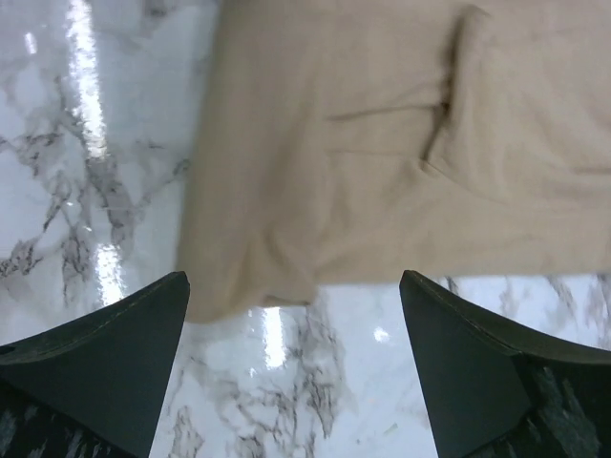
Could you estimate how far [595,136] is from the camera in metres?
0.29

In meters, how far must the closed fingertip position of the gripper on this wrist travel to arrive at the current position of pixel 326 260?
0.10

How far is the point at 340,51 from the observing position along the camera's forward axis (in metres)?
0.23

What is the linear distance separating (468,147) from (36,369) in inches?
10.55

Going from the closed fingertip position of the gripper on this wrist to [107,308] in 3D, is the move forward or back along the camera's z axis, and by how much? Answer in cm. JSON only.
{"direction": "back", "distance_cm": 4.3}

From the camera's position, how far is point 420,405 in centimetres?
27.7

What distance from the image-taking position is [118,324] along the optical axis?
0.317ft

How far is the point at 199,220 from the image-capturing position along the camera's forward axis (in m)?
0.23

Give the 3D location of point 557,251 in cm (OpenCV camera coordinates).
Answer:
(20.0, 1.6, 29.8)

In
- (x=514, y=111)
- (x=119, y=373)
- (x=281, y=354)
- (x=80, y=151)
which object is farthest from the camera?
(x=514, y=111)

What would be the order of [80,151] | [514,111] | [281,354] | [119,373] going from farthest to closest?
[514,111]
[281,354]
[80,151]
[119,373]

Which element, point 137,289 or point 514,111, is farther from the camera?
point 514,111

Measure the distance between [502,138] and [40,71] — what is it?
0.973 ft

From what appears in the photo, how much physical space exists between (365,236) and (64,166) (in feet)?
0.60

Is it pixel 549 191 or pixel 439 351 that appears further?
pixel 549 191

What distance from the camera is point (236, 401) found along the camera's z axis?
0.24 meters

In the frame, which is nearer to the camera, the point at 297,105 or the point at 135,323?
the point at 135,323

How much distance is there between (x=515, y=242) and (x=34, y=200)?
0.32 metres

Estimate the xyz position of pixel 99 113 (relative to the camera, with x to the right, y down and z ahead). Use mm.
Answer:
(-116, -66, 207)

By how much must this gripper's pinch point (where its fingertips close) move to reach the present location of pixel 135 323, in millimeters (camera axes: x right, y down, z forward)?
(-43, 7, -44)

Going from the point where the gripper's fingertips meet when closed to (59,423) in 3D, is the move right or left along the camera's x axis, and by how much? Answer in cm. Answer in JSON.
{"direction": "left", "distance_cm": 4.3}

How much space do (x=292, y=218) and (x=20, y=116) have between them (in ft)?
0.52

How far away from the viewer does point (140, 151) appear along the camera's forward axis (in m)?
0.21

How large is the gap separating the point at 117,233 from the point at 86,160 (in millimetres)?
44

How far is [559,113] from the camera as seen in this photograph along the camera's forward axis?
0.941 ft

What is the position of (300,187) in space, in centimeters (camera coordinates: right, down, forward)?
(-0.5, -2.7, 23.7)

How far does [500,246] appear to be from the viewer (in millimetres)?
282
